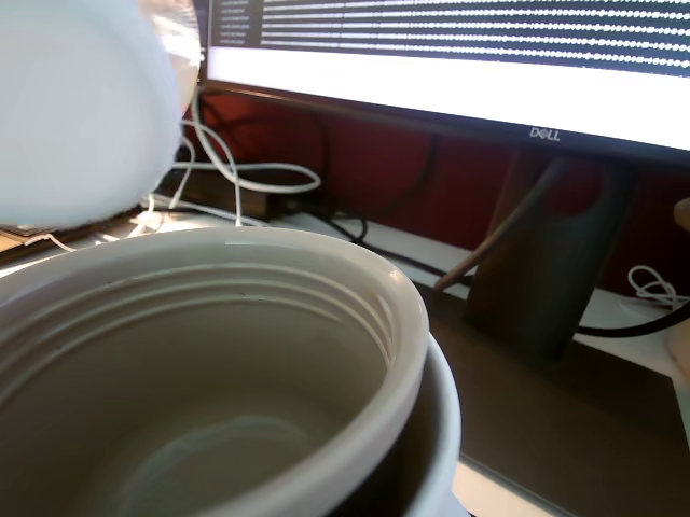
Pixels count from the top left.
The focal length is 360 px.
Estimate the distance from the camera to the spot at (202, 168).
0.497 metres.

Estimate the distance from the camera to the spot at (400, 21).
0.200 metres.

Estimate the distance from the camera to the spot at (384, 234).
0.499 metres.

Estimate the distance from the camera to the spot at (553, 18).
0.155 metres.

Estimate the distance from the camera to the spot at (592, 441).
0.192 metres.

Estimate the distance from the camera to the spot at (381, 94).
0.217 metres.

